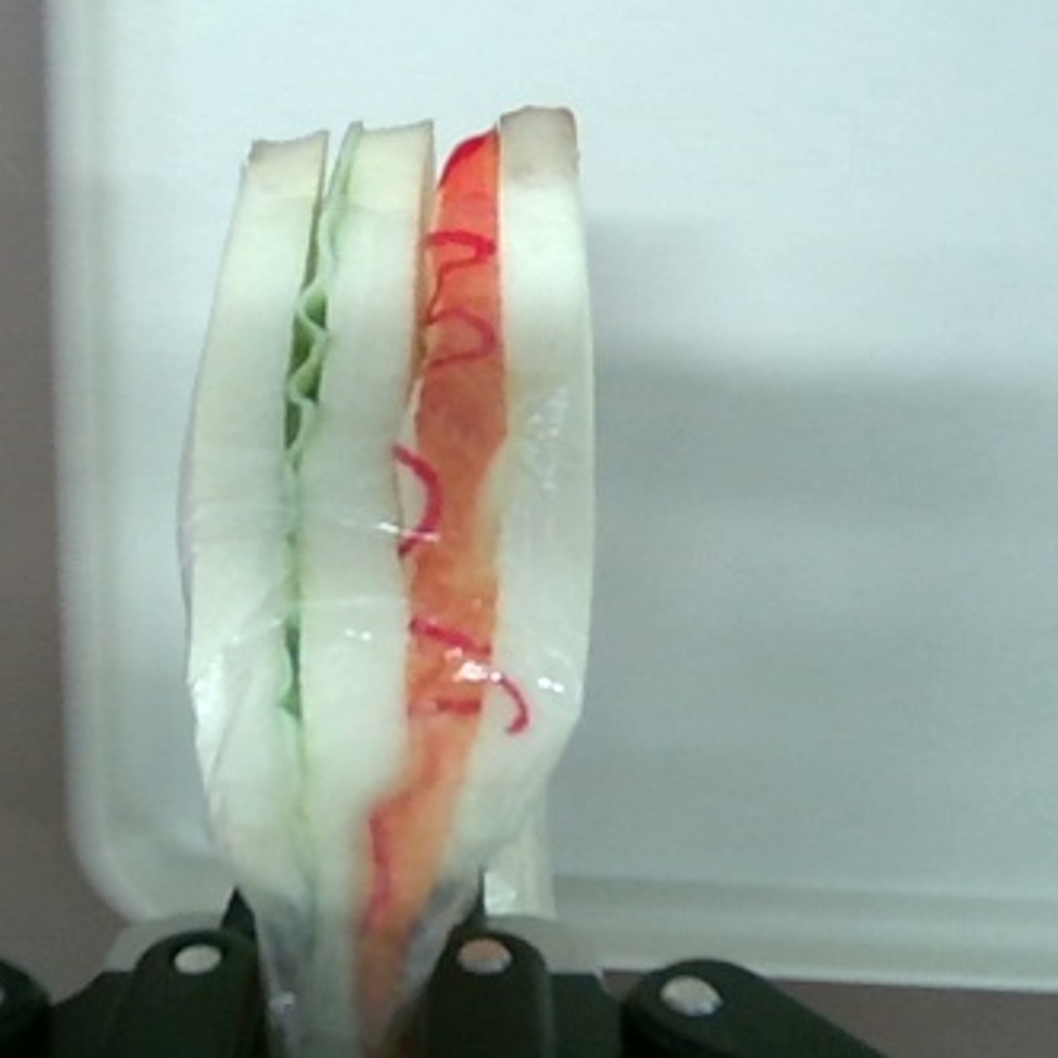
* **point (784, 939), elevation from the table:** 0.000 m
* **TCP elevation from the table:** 0.128 m
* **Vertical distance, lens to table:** 0.272 m
